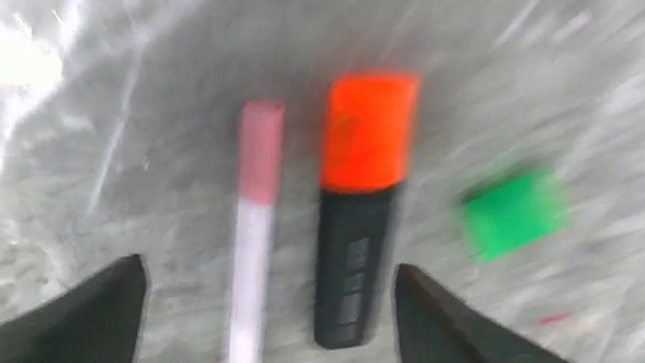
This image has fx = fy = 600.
Question: Which direction and how far sideways to align the fingertips with the pink cap at (259, 153)? (in inches)
Answer: left: 0.2 inches

Question: Distance the end effector must still advance to draw level with the pink cap at (259, 153)? (in inches)
Answer: 1.8 inches

